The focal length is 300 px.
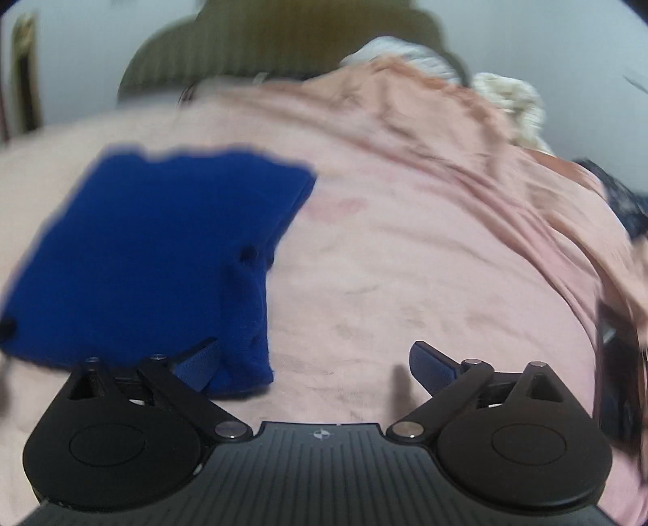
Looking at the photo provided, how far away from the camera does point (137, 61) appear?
94.6cm

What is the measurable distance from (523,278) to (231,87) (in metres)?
1.17

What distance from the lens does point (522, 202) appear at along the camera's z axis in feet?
1.02

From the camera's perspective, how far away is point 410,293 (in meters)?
0.20

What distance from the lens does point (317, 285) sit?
0.20 m

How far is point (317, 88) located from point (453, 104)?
29.0 cm

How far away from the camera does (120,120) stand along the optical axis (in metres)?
0.50

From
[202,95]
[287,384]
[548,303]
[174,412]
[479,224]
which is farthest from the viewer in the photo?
[202,95]

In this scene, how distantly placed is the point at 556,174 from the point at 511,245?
208 mm

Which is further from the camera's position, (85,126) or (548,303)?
(85,126)

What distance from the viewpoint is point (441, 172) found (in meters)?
0.33

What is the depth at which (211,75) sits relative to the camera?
3.764ft

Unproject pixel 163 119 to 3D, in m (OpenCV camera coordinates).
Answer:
(-0.313, -0.305, 0.492)

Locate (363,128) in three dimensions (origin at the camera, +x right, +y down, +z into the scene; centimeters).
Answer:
(6.6, -21.3, 41.6)

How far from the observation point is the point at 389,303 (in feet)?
0.64

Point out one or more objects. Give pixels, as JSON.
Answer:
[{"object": "garment", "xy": [150, 251]}]

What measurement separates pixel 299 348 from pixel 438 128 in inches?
19.55

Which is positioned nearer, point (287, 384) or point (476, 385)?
point (476, 385)
